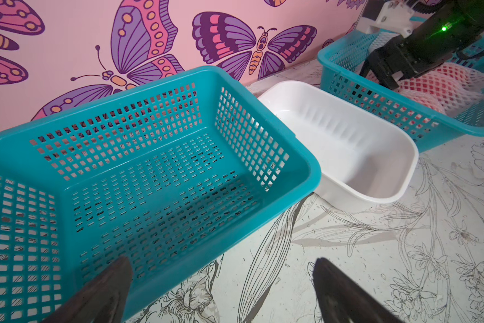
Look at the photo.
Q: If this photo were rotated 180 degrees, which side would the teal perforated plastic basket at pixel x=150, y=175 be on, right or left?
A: right
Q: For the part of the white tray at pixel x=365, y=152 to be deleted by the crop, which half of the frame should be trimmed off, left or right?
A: right
